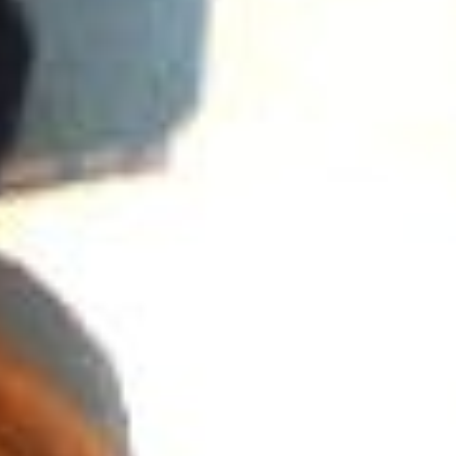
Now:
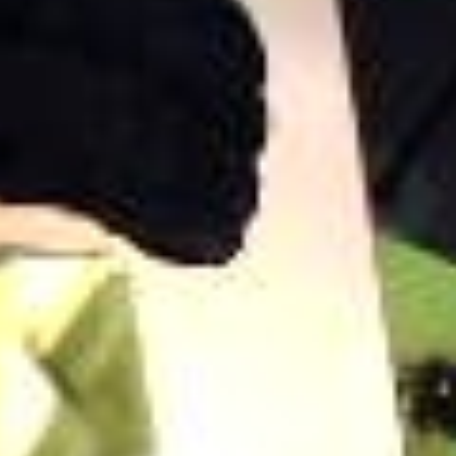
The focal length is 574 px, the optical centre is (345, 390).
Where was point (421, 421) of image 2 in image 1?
out of view
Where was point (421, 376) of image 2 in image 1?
out of view
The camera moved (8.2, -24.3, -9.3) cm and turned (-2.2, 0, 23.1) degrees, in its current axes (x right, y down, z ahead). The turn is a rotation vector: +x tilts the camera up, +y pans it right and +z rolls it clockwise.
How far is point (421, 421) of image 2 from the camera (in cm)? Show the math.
Same point in image 1: out of view, so can't triangulate
Estimated depth ≈ 57.4 cm
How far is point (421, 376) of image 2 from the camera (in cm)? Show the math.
Same point in image 1: out of view, so can't triangulate
Estimated depth ≈ 57.1 cm
